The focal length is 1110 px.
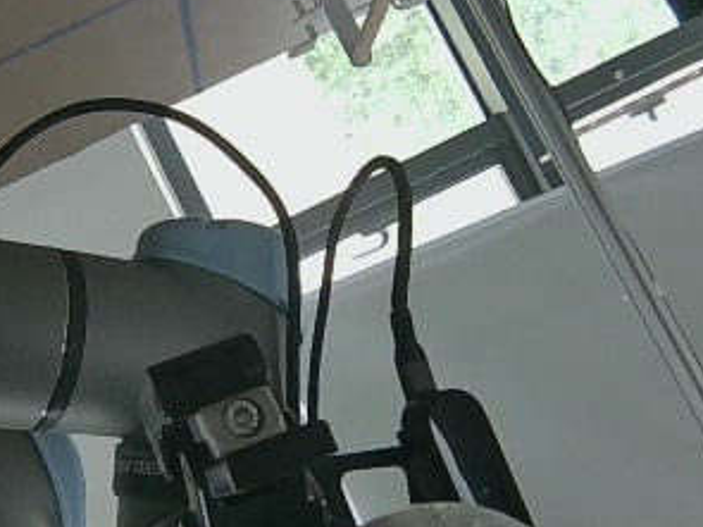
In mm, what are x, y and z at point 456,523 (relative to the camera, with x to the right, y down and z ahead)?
(17, 43, 185)

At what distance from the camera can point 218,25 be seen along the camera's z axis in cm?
123.1

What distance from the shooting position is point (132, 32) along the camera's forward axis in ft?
3.649

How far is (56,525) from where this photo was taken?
620 millimetres

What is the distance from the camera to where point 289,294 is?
0.509 meters

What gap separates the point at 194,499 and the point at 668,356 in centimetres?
120.0

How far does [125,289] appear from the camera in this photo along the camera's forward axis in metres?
0.450

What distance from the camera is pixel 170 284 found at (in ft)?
1.525

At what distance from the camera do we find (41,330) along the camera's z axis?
0.421 meters

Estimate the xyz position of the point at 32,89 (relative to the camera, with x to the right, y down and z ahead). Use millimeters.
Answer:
(-331, -181, 1124)

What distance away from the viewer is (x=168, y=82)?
1332mm

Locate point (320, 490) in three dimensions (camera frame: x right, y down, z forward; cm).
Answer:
(-0.9, 6.5, 31.6)

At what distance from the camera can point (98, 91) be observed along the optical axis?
1.234 metres
